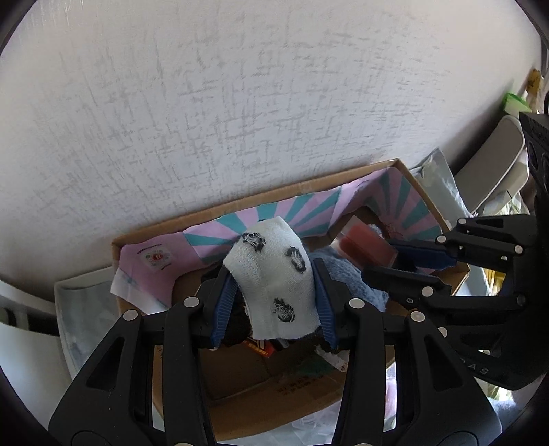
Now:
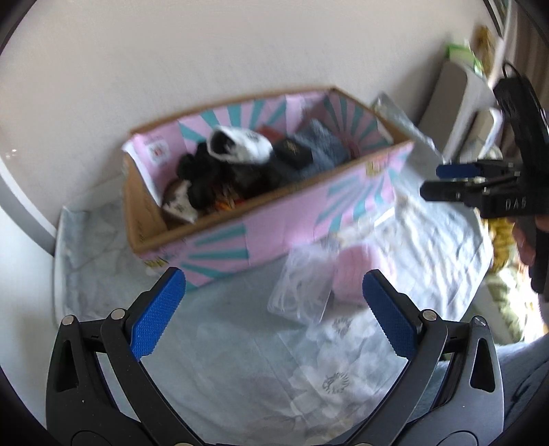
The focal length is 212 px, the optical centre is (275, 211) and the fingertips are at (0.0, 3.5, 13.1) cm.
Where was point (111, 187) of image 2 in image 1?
[103, 273]
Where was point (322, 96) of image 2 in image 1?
[382, 173]
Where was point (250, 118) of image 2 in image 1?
[286, 213]
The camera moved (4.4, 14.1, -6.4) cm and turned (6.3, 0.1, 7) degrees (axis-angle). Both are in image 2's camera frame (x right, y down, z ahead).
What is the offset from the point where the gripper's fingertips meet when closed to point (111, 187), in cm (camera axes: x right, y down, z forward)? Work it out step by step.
In image 1: (103, 273)
Lens distortion: too large to triangulate
Depth by eye ≈ 22.0 cm
Right of the camera ≈ -21.9 cm
Down from the camera ≈ -3.2 cm
Offset = (right, down, depth) − fingertips = (-21.9, -3.2, 22.0) − (0.0, 3.5, 13.1) = (-21.9, -6.7, 8.9) cm
Between the fingers? no
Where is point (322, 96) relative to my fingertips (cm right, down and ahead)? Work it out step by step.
In image 1: (382, 173)
Lens distortion: too large to triangulate
Depth by eye ≈ 28.3 cm
Right of the camera ≈ 7.2 cm
Down from the camera ≈ -17.6 cm
Offset = (right, down, depth) − fingertips = (7.2, -17.6, 28.3) − (0.0, 3.5, 13.1) = (7.2, -21.1, 15.2) cm
Between the fingers? no
